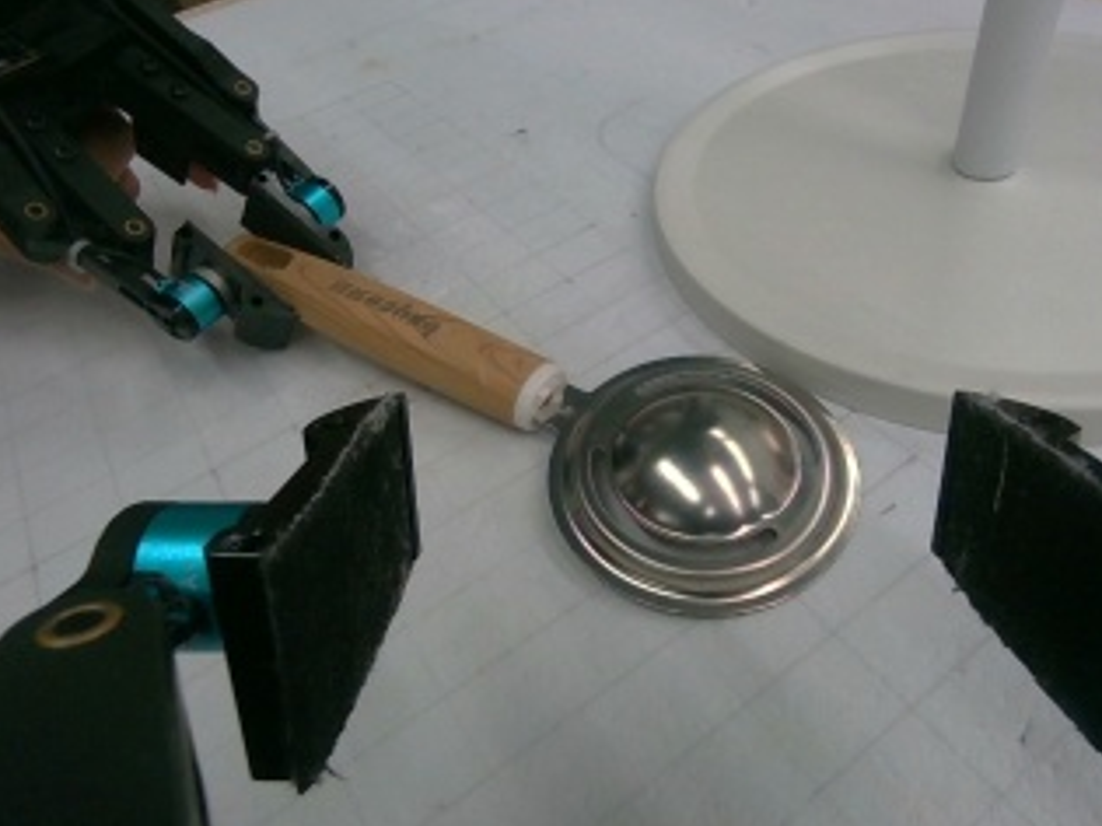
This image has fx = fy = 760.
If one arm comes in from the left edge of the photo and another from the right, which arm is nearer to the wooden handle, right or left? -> left
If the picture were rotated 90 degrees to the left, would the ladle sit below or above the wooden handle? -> above
